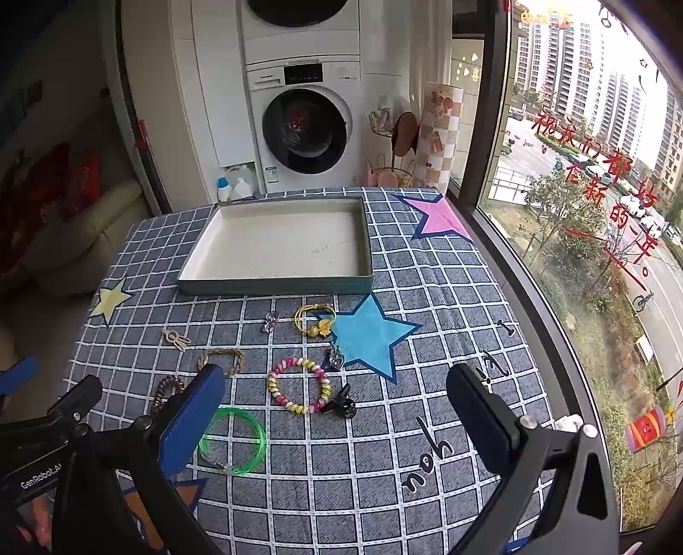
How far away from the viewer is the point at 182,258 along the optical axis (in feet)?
1.42

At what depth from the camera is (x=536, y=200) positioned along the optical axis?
2.693 feet

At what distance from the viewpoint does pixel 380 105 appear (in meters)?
1.09

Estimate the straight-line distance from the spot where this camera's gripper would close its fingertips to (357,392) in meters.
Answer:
0.17

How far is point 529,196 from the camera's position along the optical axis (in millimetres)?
854

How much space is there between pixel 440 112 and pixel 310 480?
1.17 metres

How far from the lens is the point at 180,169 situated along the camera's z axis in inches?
40.37

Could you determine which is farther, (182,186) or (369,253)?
(182,186)

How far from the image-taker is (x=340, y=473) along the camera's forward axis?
0.21 metres

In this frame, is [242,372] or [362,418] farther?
[242,372]

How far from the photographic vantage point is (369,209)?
500mm

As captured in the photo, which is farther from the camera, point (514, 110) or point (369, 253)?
point (514, 110)

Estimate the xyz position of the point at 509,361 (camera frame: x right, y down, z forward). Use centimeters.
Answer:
(23.0, 9.1, 28.0)

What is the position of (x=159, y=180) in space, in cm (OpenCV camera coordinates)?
(-84.5, -53.6, 98.2)

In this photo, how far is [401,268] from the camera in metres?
0.39

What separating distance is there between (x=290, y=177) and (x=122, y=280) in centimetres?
127.3

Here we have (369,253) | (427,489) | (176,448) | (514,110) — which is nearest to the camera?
(176,448)

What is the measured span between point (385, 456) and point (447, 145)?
112.6 centimetres

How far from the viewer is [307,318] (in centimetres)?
34.0

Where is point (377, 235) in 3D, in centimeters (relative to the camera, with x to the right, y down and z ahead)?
(7.5, -9.7, 44.6)

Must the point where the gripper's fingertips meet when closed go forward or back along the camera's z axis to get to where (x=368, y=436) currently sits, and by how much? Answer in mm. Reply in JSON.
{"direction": "forward", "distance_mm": 111}

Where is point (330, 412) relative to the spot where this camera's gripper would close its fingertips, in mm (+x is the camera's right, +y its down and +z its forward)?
(-5, 92, 130)

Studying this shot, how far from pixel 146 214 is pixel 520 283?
1.88 metres

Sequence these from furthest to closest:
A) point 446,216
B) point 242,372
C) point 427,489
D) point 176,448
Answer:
point 446,216 → point 242,372 → point 427,489 → point 176,448

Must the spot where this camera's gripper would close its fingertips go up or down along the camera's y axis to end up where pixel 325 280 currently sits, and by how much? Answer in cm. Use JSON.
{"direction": "up", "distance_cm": 5.1}

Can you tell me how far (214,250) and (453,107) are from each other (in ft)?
3.32

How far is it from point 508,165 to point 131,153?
1.85 m
